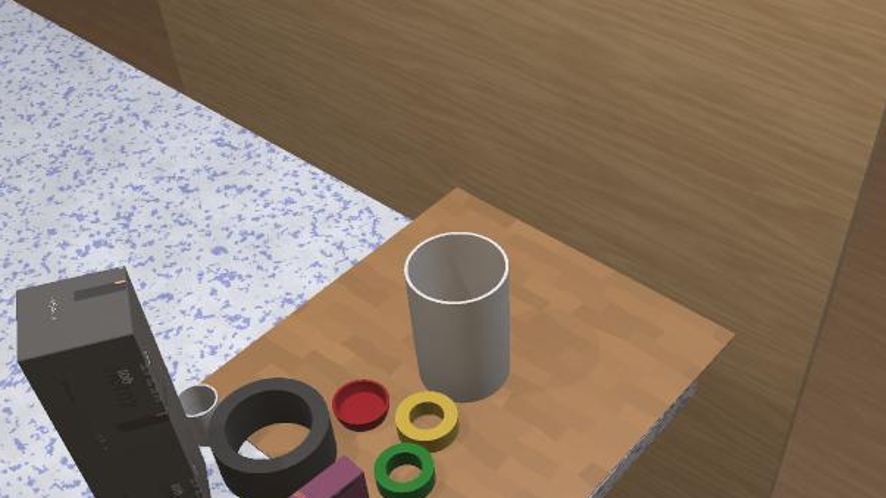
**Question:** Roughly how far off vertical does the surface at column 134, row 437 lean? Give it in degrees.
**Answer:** Roughly 0°

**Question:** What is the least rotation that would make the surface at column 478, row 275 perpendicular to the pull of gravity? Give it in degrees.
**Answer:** Roughly 90°

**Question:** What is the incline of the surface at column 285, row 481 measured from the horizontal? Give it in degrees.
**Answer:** Roughly 90°

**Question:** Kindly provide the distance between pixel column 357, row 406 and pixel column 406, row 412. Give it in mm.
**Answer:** Roughly 55 mm

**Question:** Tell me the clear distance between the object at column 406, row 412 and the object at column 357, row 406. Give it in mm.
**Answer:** Roughly 10 mm

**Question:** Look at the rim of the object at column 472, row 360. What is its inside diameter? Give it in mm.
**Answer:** Roughly 85 mm

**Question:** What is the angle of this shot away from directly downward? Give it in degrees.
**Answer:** Roughly 48°

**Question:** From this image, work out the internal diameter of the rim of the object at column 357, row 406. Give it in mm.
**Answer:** Roughly 48 mm

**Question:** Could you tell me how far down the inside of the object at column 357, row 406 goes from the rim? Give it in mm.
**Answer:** Roughly 13 mm

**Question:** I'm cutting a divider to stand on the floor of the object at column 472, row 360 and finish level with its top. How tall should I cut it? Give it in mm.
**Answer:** Roughly 126 mm

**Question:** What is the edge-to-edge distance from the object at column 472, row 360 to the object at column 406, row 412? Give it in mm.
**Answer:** Roughly 7 mm

